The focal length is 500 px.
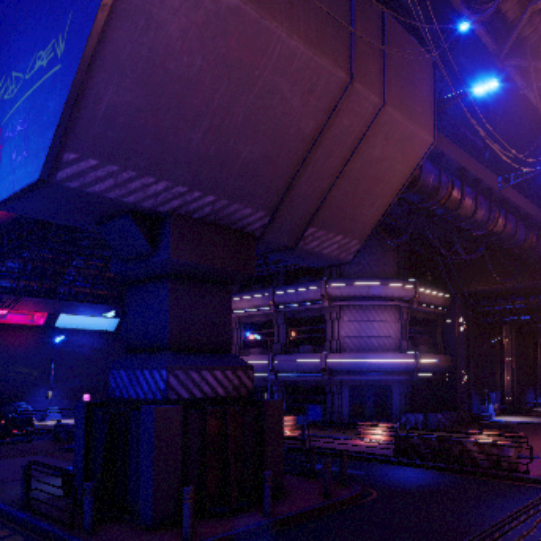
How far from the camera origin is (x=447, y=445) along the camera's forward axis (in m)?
18.2

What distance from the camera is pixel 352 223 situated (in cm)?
1680

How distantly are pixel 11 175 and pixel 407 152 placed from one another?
10610mm

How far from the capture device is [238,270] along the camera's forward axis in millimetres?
14476

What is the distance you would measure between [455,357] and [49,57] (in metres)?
30.1

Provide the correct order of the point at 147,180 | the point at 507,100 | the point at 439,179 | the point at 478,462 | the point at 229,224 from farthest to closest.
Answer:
the point at 507,100, the point at 439,179, the point at 478,462, the point at 229,224, the point at 147,180

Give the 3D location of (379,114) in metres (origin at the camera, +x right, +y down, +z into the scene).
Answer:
(3.11, -4.23, 14.44)

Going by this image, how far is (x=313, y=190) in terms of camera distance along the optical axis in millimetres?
15091

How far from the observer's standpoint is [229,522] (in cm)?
1125

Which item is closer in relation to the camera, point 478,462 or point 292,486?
point 292,486

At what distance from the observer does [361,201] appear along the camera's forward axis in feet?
53.7

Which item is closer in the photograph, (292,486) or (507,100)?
(292,486)

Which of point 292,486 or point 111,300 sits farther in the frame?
point 111,300

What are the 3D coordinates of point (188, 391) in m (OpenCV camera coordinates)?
(-1.98, 3.10, 12.79)

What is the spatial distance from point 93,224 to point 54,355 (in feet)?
95.4

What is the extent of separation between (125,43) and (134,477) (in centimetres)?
919

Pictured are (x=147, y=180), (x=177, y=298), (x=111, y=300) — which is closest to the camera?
(x=147, y=180)

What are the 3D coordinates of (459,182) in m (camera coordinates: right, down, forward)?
(8.40, -3.81, 21.94)

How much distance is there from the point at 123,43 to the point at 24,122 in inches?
124

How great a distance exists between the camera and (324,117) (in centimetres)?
1374

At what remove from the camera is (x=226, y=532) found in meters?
10.6

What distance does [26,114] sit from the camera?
12.3m

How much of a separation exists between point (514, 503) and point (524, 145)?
27746mm
